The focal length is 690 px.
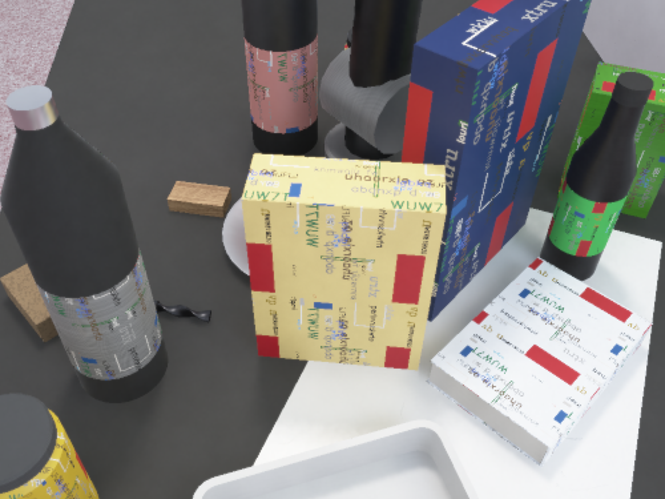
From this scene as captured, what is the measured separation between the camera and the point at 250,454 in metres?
0.61

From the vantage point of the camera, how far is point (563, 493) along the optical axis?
23.50 inches

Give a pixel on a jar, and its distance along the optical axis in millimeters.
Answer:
[23, 478], 457 millimeters

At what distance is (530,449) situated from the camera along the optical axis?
61.3 centimetres

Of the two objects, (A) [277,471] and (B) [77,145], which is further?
(A) [277,471]

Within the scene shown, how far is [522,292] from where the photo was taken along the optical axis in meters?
0.71

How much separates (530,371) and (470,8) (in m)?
0.32

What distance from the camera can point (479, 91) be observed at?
0.53m

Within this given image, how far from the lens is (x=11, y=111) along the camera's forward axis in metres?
0.45

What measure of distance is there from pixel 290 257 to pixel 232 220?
24.2 cm

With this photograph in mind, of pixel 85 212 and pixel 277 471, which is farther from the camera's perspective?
pixel 277 471

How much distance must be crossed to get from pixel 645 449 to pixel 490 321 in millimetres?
172

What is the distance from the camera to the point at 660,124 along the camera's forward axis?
747mm

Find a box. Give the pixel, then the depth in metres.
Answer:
(492, 111), 0.569 metres

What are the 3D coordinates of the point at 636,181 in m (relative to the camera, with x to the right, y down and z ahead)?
(0.344, -0.077, 0.803)

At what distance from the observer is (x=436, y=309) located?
28.12 inches

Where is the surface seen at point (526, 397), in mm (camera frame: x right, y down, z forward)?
(171, 130, 621)

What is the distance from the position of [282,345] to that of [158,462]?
0.16 metres

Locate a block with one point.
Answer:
(200, 198)
